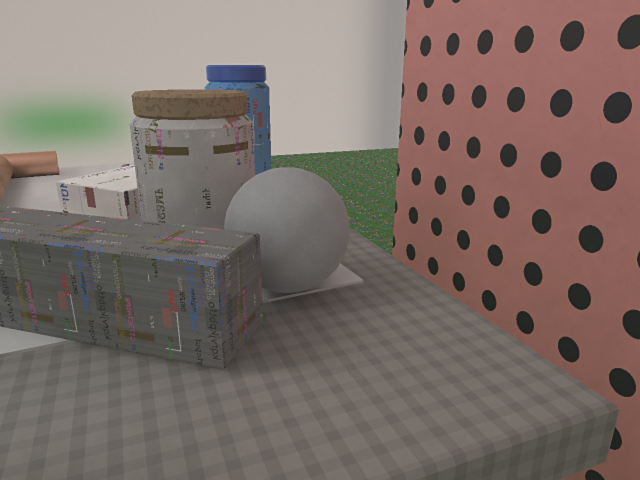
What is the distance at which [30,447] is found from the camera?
0.16 metres

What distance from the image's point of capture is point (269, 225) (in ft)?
0.75

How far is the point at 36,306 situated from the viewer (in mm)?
216

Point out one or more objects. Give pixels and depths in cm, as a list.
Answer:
- ball [292, 226]: 22.8 cm

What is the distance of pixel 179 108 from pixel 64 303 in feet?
0.44

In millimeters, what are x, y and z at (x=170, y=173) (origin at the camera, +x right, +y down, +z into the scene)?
(-92, -41, 301)

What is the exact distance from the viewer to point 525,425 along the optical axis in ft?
0.56

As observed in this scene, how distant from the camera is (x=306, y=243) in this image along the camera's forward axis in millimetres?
230

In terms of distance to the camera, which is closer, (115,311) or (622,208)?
(115,311)

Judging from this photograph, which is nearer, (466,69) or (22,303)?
(22,303)

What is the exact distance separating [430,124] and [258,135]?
282mm

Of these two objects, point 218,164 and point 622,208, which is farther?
point 622,208

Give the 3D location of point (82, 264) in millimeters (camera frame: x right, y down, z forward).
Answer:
(-98, 10, 200)

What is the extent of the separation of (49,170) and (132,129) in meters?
0.29

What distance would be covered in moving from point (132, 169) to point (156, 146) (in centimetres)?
15.9

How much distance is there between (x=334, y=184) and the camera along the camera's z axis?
12.505ft

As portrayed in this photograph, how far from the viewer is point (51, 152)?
0.54m

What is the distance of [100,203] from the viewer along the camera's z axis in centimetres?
37.7
